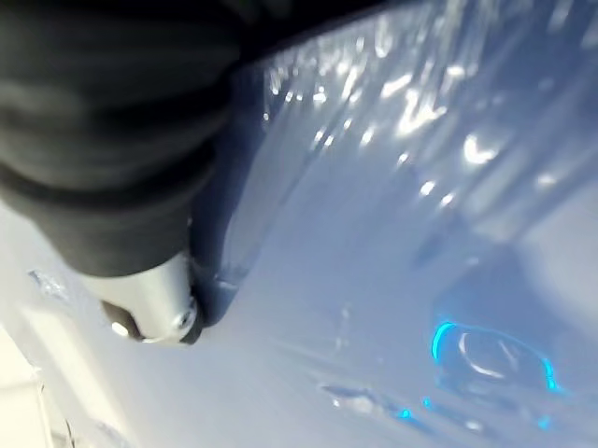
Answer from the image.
### Range to the surface at 521,158, in centimetres? Leave out the unit.
10.8

### camera to the surface at 402,34 distance pls
Answer in centimetres. Leave out the unit.
10.4

### How much distance separates the camera from the surface at 71,132, in centimetres? Leave out the unit.
10.2

### Find which of the surface at 127,21 and the surface at 57,168 lies farther from the camera.
surface at 57,168

